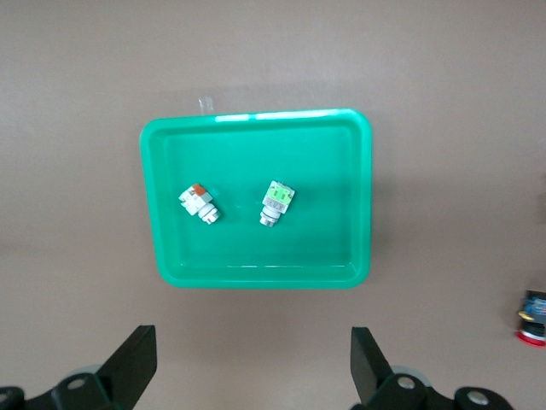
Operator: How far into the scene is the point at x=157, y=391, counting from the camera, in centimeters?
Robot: 62.4 cm
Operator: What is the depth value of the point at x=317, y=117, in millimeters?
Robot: 450 mm
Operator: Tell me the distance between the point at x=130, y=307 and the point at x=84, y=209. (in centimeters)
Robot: 18.9 cm
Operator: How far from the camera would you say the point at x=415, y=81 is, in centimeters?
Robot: 44.7 cm
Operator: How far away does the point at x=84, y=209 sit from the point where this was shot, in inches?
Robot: 21.6 in
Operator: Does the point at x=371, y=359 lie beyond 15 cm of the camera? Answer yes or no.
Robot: No
